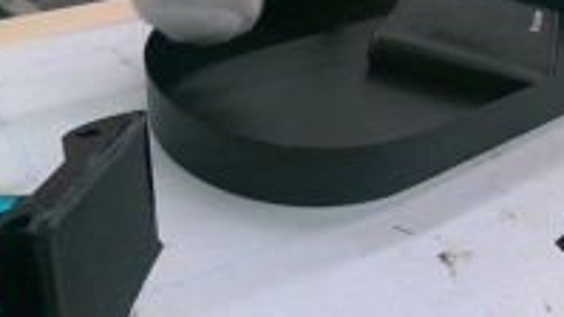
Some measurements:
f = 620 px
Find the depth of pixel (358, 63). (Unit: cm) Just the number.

34.5

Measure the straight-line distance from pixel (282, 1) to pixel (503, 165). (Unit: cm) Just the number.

16.1

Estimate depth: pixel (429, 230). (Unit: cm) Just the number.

24.2

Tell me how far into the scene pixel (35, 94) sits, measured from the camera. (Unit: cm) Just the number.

30.9

